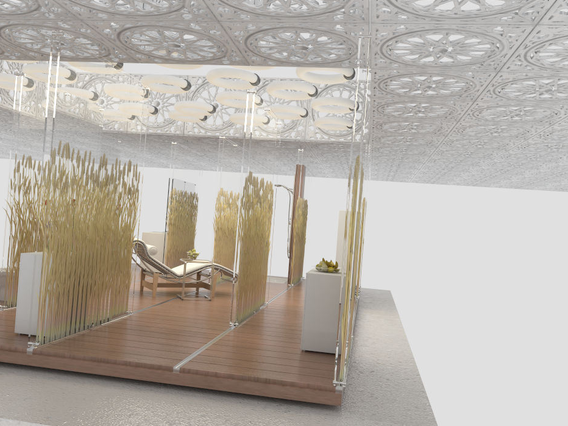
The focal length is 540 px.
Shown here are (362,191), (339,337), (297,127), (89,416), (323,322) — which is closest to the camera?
(89,416)

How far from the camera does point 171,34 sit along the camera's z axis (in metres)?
5.82

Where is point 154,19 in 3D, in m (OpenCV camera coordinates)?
(-1.09, -1.62, 4.54)

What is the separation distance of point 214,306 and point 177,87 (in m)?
3.31

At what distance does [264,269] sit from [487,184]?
11.1m

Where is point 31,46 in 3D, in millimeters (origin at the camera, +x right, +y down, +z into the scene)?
(-2620, -1731, 5593)

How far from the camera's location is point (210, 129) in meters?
10.8

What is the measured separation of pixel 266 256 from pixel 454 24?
398 cm

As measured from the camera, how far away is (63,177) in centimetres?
457

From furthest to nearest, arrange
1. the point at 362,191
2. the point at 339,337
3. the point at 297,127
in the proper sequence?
the point at 297,127, the point at 362,191, the point at 339,337

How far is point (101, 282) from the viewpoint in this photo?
5.36m

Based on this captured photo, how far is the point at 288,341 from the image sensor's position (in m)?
5.36

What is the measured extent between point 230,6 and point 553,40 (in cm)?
259

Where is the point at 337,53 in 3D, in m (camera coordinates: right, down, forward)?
(0.50, -1.49, 5.10)

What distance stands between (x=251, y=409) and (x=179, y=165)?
7634 mm

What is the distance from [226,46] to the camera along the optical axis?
202 inches

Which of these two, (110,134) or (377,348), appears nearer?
(110,134)

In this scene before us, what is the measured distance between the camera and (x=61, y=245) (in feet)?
15.2

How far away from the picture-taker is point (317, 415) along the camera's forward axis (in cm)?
378

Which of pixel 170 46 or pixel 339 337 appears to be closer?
pixel 339 337

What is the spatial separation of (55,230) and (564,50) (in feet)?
14.9

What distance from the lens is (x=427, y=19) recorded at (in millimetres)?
4141

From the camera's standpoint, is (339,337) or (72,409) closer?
(72,409)
